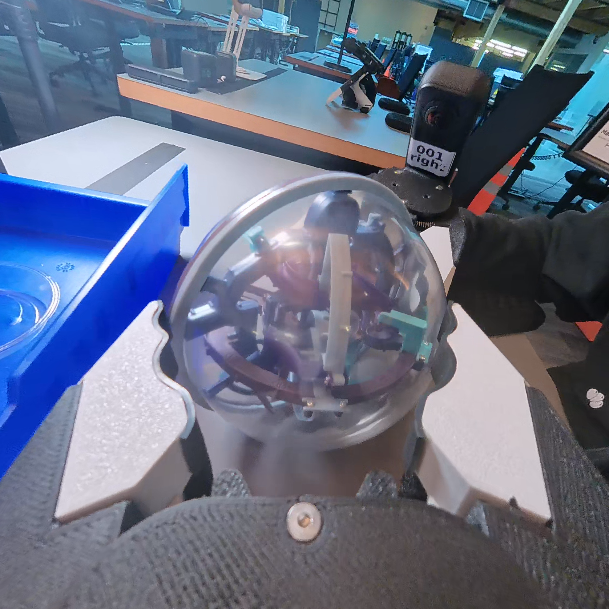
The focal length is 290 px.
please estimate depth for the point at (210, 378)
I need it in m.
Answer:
0.128 metres
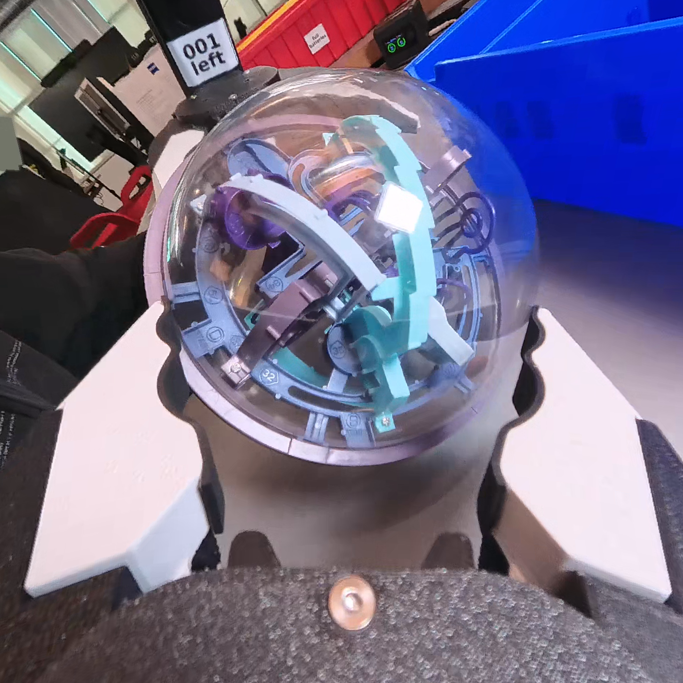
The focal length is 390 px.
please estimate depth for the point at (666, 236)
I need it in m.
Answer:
0.187 metres
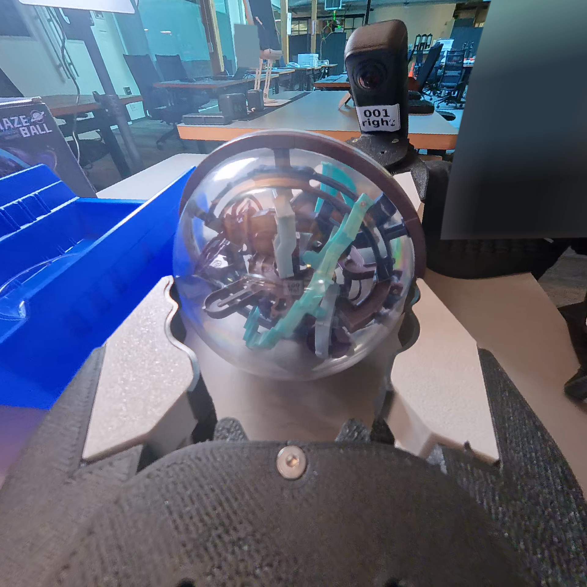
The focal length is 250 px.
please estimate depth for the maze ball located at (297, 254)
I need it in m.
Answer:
0.117 metres
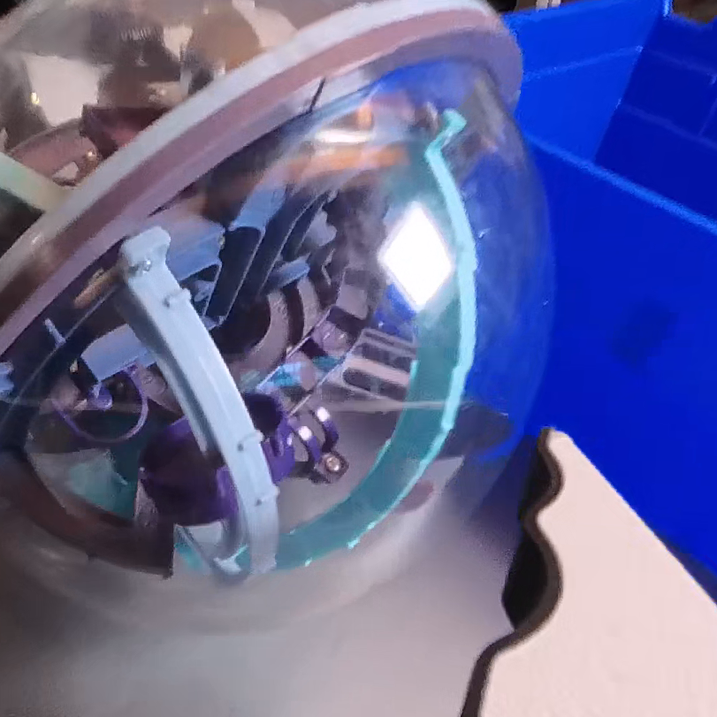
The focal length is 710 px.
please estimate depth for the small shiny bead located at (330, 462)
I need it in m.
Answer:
0.128 metres
